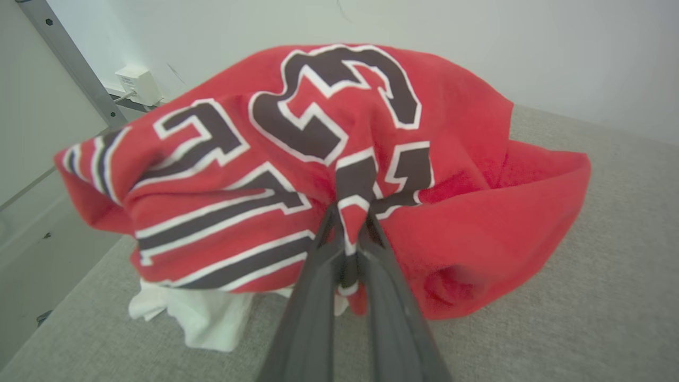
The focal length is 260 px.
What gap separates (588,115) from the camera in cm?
38.1

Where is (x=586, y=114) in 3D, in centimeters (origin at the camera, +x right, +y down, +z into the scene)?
(38.2, -13.6, 38.0)

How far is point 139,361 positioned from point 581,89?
568mm

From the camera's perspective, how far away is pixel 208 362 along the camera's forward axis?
0.113 metres

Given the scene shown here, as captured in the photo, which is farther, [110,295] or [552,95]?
[552,95]

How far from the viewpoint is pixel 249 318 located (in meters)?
0.125

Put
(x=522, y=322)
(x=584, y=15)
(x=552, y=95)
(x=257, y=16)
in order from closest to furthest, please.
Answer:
(x=522, y=322) → (x=584, y=15) → (x=552, y=95) → (x=257, y=16)

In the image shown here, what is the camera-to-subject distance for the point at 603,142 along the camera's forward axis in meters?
0.224

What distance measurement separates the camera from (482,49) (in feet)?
1.229

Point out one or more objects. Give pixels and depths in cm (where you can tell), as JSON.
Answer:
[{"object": "grey metal bar", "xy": [69, 63]}, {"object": "small white box", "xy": [138, 85], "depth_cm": 64.5}]

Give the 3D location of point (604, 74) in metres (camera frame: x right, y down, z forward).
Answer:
(0.372, -0.181, 0.340)

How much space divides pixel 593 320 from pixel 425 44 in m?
0.412

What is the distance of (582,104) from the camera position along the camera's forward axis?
1.228 feet

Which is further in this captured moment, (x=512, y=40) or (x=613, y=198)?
(x=512, y=40)

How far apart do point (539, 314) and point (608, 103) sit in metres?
0.434

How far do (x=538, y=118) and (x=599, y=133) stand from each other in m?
0.059

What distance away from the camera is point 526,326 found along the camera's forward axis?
0.119 metres

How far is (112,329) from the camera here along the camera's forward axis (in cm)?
12.2
